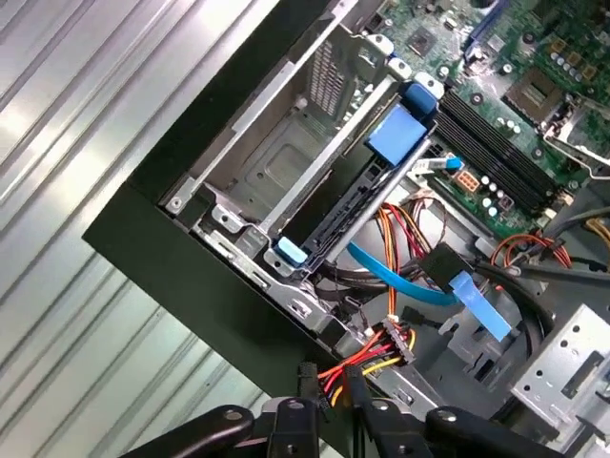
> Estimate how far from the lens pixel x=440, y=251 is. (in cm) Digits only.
14.6
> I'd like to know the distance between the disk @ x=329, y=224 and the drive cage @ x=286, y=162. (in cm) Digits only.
16.4
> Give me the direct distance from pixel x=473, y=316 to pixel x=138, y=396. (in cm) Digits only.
30.8
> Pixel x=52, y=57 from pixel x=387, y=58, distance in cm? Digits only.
32.5
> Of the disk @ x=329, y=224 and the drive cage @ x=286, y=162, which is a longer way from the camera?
drive cage
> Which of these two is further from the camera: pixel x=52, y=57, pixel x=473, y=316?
pixel x=52, y=57
